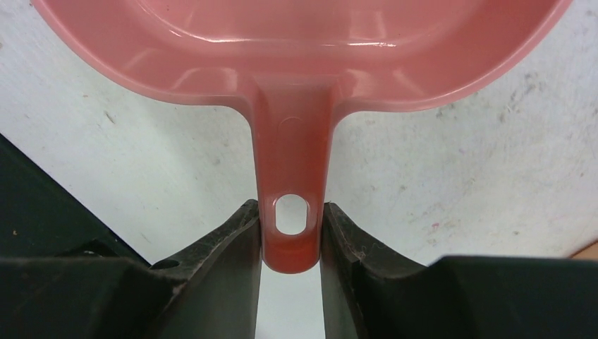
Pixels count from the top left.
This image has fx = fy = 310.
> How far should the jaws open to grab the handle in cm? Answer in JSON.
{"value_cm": 2.5}
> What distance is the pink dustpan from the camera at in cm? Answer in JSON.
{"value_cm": 10.8}
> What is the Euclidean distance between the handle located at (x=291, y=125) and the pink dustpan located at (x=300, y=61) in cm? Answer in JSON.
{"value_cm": 2.3}
